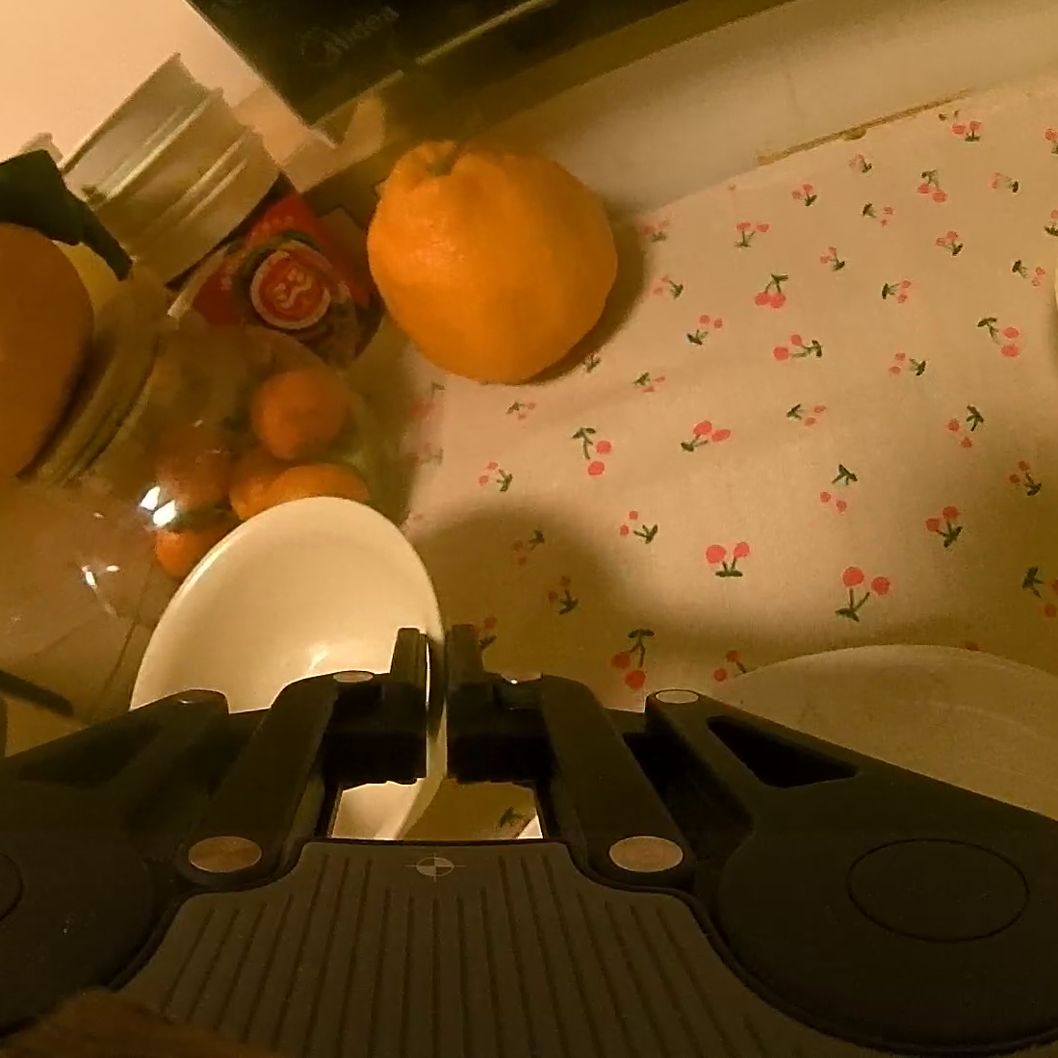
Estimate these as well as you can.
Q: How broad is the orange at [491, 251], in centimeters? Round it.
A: About 9 centimeters across.
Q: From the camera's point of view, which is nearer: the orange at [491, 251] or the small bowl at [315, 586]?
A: Going with the small bowl.
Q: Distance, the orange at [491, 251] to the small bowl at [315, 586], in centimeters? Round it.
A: The distance is about 13 centimeters.
